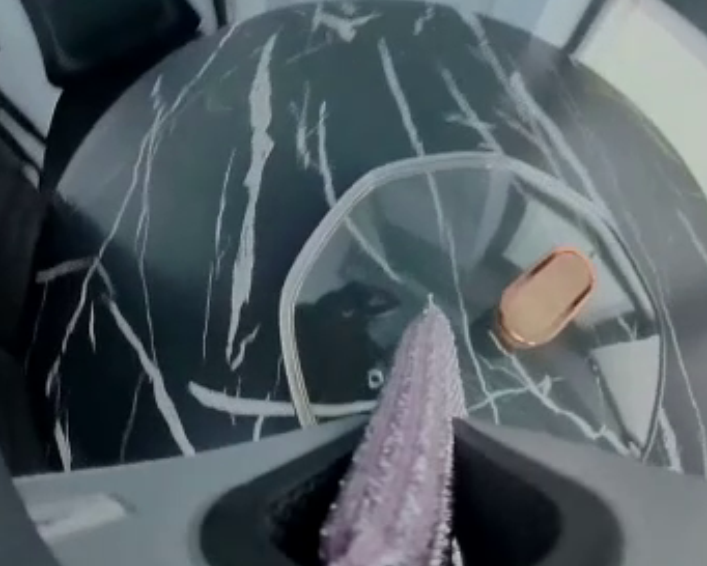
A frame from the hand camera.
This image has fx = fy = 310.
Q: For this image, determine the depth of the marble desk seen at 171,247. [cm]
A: About 23.6 cm
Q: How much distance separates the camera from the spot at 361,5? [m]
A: About 0.379 m
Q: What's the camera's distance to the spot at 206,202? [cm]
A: About 25.0 cm
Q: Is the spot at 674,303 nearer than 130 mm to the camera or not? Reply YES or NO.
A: NO
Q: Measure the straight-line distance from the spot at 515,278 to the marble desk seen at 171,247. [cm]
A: About 26.9 cm
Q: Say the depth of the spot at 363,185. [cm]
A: About 25.1 cm
